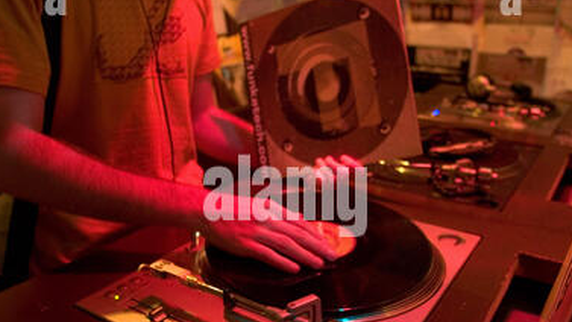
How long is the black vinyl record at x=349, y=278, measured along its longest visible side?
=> 290 mm end to end.
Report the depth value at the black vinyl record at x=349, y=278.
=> That's 862 mm.
